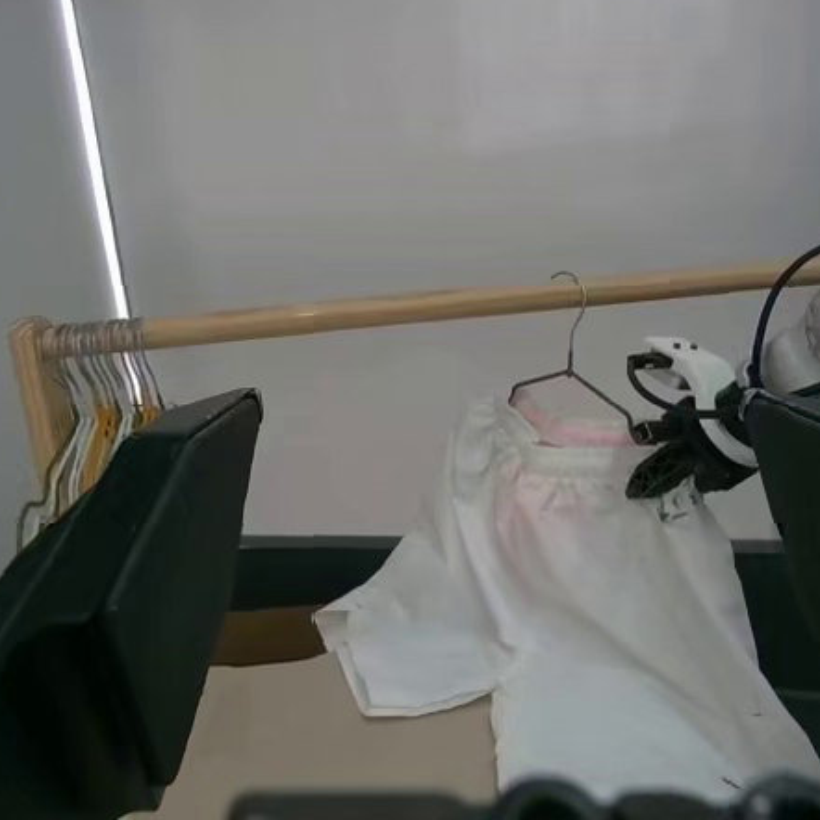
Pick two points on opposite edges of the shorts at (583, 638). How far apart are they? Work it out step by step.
Physical size ≈ 37.7 cm
Edges: (424, 520), (763, 772)
Size in the image = √((763 − 424)² + (772 − 520)²) = 422 px
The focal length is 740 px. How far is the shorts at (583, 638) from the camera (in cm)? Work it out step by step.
Distance = focal length × physical size ÷ size in the image = 740 × 37.7 ÷ 422 = 66.1 cm
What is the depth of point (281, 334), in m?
0.676
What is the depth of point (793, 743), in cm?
49.5
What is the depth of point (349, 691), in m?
0.628
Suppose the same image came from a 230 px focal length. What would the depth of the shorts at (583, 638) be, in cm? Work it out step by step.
Distance = focal length × physical size ÷ size in the image = 230 × 37.7 ÷ 422 = 20.5 cm
